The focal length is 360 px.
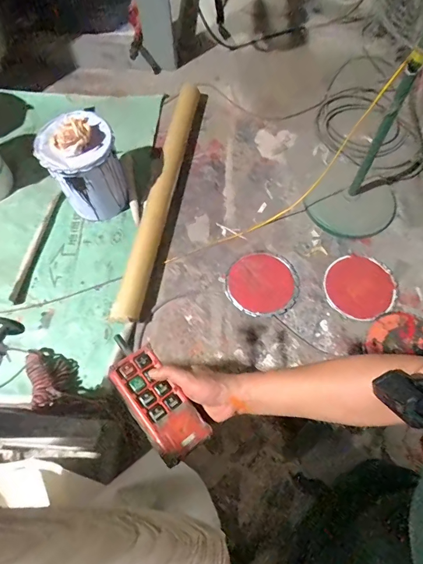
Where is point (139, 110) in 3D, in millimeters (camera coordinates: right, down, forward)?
(-368, -875, 1862)

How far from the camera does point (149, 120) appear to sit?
1870mm

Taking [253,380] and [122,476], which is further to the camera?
[122,476]

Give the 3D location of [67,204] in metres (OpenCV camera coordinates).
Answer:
(-0.675, -0.361, 1.705)

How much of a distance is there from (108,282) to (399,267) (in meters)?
1.306

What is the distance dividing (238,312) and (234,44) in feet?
5.429

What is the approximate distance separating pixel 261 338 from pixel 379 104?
105.1 centimetres

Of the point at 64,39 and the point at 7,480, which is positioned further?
the point at 64,39

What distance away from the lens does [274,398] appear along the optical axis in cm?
47.8

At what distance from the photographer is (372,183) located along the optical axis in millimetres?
2226

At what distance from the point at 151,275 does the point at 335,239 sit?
2.778 feet

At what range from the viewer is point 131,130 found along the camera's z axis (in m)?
1.902

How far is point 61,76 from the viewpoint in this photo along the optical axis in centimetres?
210.1

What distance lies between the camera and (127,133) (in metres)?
1.914

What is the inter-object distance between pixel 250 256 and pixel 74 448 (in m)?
1.019

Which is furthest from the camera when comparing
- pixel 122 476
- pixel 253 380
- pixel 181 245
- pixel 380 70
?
pixel 380 70

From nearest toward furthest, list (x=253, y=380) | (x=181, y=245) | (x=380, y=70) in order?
(x=253, y=380) → (x=181, y=245) → (x=380, y=70)

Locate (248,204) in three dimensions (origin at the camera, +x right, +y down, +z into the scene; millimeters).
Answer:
(179, -376, 1761)

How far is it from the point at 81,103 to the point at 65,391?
1469 millimetres

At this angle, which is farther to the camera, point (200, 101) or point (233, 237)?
point (200, 101)

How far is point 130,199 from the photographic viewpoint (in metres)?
1.754

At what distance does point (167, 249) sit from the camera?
5.310 ft

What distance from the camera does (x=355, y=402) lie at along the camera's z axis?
433mm
